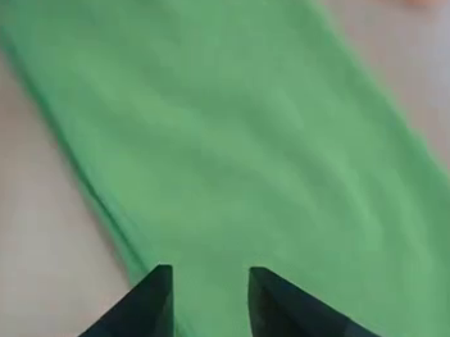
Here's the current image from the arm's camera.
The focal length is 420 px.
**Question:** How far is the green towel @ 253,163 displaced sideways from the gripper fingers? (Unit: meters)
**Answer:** Right: 0.025m

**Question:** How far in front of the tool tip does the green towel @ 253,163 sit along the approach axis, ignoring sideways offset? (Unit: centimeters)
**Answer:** Approximately 12.0cm

